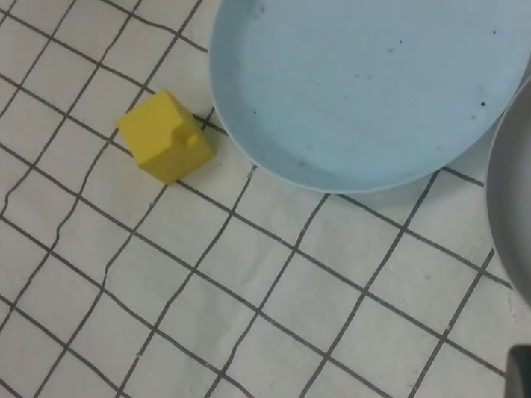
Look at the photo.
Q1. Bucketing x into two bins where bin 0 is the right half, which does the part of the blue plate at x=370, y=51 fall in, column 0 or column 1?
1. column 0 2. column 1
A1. 1

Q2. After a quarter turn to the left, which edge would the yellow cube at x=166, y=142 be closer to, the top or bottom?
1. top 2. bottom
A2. 2

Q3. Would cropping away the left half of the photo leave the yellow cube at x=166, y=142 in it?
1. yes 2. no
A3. 2

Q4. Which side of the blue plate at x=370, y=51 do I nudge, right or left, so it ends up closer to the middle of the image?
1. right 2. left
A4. 1

